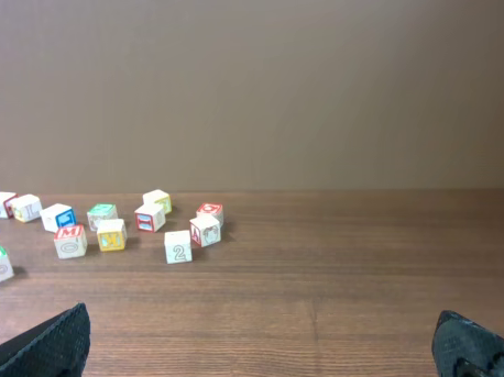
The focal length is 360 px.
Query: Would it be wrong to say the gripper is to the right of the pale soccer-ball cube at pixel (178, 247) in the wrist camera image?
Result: No.
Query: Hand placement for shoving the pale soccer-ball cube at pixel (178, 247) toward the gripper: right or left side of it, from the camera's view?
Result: Left.
